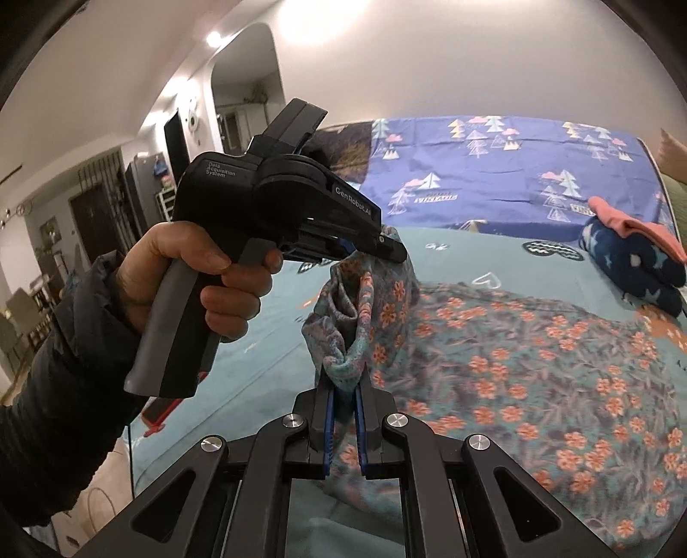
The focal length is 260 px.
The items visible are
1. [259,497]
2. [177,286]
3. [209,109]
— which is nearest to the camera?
[259,497]

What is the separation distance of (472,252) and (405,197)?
0.626m

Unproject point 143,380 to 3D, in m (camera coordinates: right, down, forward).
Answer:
(-0.097, 0.037, 0.096)

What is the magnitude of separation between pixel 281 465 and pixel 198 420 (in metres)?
0.258

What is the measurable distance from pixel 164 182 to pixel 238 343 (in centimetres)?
414.8

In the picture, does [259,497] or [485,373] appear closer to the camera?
[259,497]

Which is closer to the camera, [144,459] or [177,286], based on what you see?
[177,286]

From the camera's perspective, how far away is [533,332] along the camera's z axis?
23.2cm

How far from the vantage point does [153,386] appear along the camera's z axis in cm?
9.9

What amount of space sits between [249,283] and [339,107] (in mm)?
1743

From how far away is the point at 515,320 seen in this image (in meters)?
0.253

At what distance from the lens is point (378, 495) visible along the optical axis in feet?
0.424

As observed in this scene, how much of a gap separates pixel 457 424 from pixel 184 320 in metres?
0.194

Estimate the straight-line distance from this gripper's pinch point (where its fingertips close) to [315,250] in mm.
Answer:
120

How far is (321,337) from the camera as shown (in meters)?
0.128

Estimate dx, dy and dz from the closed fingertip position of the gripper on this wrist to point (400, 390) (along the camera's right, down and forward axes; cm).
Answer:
(4.4, 3.6, 7.8)

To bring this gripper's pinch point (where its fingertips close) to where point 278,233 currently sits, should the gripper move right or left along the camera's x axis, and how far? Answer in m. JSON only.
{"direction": "left", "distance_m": 0.038}

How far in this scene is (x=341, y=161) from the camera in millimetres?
1304

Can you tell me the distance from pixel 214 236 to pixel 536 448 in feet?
0.829

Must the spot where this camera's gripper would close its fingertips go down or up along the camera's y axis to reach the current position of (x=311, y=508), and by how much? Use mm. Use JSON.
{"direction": "down", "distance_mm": 104}

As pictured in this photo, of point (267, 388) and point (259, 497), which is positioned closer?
point (259, 497)

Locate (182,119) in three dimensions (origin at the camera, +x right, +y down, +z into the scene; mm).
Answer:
(-2049, -2318, 2258)

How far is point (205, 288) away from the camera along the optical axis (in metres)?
0.119

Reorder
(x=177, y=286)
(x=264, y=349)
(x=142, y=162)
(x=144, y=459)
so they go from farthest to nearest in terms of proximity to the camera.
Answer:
(x=142, y=162) > (x=264, y=349) > (x=144, y=459) > (x=177, y=286)

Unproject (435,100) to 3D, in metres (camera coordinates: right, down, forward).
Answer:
(0.475, -1.073, 1.043)

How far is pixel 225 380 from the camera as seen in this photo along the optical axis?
326mm

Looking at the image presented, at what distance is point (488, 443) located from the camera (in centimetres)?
6.4
